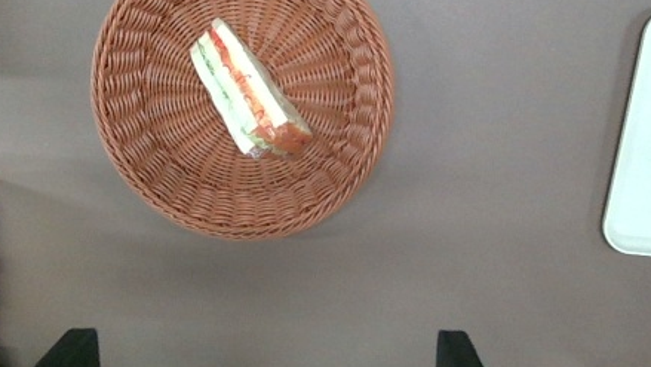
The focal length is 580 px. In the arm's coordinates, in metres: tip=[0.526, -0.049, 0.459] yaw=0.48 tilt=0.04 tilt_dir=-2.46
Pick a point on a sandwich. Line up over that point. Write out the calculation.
Sandwich: at (263, 124)
Spot straight below the gripper: (316, 131)
Error right in the image ≈ -0.042 m
Error up in the image ≈ 0.022 m
Image right, in the arm's axes = (cos(yaw), sin(yaw)) = (cos(0.48), sin(0.48)) = (0.887, 0.462)
Image up, in the arm's axes = (-sin(yaw), cos(yaw)) = (-0.462, 0.887)
Move = error right × image right + error up × image up = -0.042 × (0.887, 0.462) + 0.022 × (-0.462, 0.887) = (-0.047, 0.000) m
Goal = tip + move = (0.526, -0.049) + (-0.047, 0.000) = (0.479, -0.049) m
Distance to move = √((-0.047)² + 0.000²) = 0.047 m
Already lined up (within 0.02 m)? 0.047 ≥ 0.02, so no
